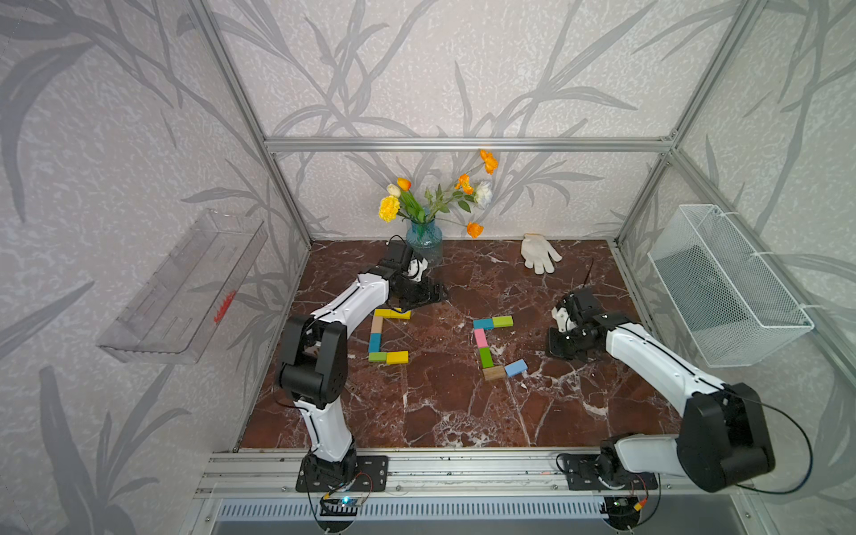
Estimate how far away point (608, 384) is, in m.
0.891
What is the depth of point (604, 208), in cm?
117.9
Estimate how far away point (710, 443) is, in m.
0.416
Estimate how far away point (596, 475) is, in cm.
74.4
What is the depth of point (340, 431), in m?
0.622
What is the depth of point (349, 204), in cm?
115.4
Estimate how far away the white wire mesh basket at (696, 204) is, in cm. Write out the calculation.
Endpoints: (677, 205), (715, 204)
Physical span ≈ 9.7 cm
Apparent span = √((715 − 677)² + (205 − 204)²) = 38 px
Focal length ≈ 330 px
Distance = focal length × physical span / apparent span = 330 × 9.7 / 38 = 84.2 cm
